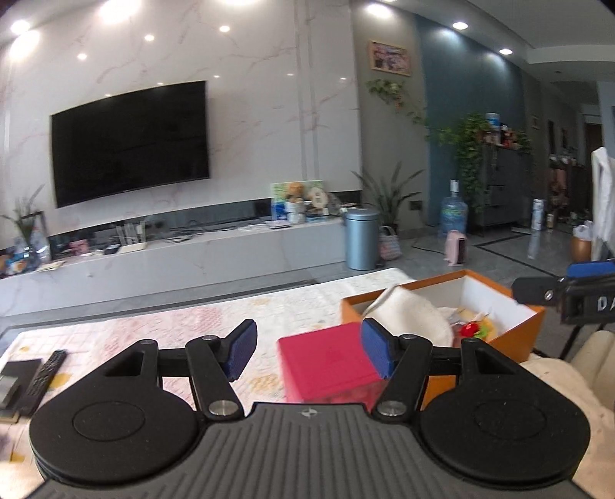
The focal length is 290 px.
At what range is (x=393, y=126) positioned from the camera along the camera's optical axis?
2222 mm

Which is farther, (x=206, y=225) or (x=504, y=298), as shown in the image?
(x=206, y=225)

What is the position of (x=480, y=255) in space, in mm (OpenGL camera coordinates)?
(1416, 12, -2071)

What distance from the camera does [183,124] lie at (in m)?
1.602

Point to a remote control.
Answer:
(42, 380)

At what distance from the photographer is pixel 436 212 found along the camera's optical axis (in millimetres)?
2624

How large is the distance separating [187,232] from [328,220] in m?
1.008

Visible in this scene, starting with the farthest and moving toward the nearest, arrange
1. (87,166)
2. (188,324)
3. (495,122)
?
(495,122)
(87,166)
(188,324)

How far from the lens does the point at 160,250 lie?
165.7 centimetres

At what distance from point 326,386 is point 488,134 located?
9.919ft

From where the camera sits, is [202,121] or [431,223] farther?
[431,223]

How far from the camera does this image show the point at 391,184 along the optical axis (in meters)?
2.375

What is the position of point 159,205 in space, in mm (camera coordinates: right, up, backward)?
(-1039, 355, -1787)

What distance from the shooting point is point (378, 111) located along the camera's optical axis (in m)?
2.138

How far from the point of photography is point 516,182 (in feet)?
8.295

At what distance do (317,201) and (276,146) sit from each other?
0.510m

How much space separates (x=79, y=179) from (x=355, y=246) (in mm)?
1985

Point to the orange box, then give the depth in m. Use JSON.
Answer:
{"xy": [529, 329], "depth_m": 0.338}

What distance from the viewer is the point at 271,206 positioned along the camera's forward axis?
2.087 metres

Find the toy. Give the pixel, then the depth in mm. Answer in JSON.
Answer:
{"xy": [470, 329], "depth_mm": 393}
